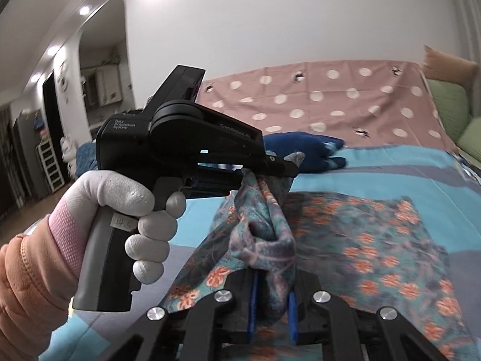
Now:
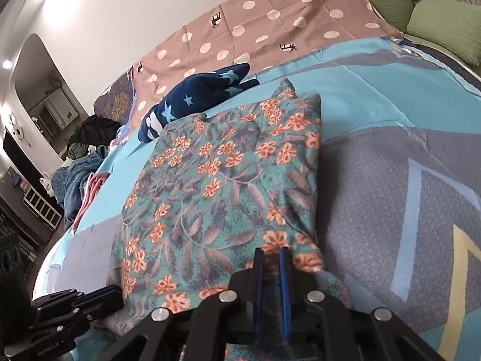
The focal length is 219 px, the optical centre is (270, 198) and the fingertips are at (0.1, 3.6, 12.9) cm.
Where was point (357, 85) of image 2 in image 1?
[451, 207]
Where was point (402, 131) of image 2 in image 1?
out of view
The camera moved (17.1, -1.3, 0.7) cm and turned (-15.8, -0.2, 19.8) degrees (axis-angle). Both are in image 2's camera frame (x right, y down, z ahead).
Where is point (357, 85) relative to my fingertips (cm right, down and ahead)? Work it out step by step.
Same point in image 1: (451, 207)
Lens distortion: too large to triangulate
Depth by eye ≈ 26.0 cm
Right of the camera ≈ 12.1 cm
Down from the camera ≈ -15.8 cm
Offset = (right, down, depth) - fingertips = (12.1, -15.8, 26.0) - (0.1, 3.6, 12.9) = (12.0, -19.4, 13.1) cm
Would the fingertips close on that exact spot? no
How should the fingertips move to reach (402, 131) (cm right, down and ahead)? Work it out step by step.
Same point in image 1: out of view, so can't triangulate
Depth by eye ≈ 16.8 cm
Right of the camera ≈ 12.2 cm
Down from the camera ≈ -6.2 cm
Offset = (right, down, depth) - fingertips = (12.2, -6.2, 16.8) - (0.1, 3.6, 12.9) = (12.1, -9.8, 3.9) cm
Would the fingertips close on that exact spot? no
